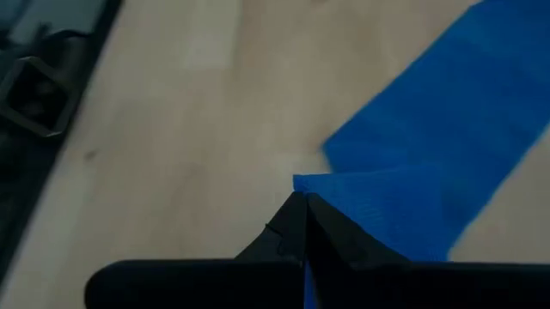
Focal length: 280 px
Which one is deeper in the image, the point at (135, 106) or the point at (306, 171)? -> The point at (135, 106)
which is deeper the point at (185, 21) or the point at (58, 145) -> The point at (185, 21)
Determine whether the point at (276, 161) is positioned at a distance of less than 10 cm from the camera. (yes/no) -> No
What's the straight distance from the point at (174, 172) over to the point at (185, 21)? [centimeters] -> 15.3 cm
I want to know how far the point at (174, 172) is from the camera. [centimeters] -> 19.8 cm
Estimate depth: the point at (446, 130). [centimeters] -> 19.9 cm
